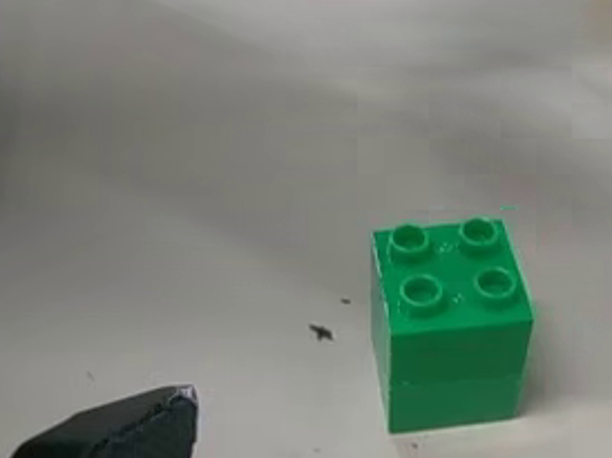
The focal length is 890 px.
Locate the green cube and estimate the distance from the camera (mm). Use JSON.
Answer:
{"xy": [454, 327], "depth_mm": 172}

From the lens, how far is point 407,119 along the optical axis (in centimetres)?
27.3

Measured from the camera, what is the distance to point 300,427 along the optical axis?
19.6 cm

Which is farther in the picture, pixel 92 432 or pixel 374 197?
pixel 374 197

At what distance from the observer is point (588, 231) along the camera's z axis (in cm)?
23.4

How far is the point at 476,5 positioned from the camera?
317mm

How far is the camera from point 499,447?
0.19m

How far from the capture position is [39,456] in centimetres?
7.6

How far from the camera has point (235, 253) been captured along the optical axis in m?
0.23

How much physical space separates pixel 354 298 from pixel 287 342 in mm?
21

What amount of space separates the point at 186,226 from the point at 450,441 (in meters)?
0.09

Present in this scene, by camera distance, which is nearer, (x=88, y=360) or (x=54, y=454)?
(x=54, y=454)

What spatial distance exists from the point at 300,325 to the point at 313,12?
14.1cm

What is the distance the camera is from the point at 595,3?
1.040 ft

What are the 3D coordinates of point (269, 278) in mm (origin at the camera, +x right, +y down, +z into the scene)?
(-9, 13, 227)

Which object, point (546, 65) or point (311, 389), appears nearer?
point (311, 389)

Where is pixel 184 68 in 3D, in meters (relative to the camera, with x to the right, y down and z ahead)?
(-0.038, -0.051, 0.296)
